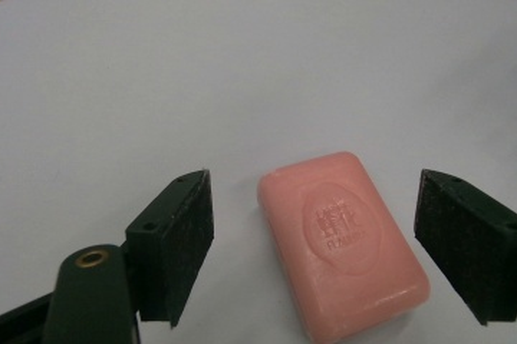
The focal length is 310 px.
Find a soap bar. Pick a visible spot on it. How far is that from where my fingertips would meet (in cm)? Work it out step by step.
Where the fingertips would meet: at (308, 192), depth ≈ 11.4 cm
Soap bar: at (354, 270), depth ≈ 12.2 cm
Forward = object depth − fingertip depth = 12.2 − 11.4 = 0.8 cm
Right of the fingertips ≈ 1.9 cm
Down from the fingertips ≈ 3.1 cm
Straight-line distance = √(forward² + right² + down²) = √(0.8² + 1.9² + 3.1²) = 3.7 cm
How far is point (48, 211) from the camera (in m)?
0.159
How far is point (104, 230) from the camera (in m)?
0.155
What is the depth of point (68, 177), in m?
0.170
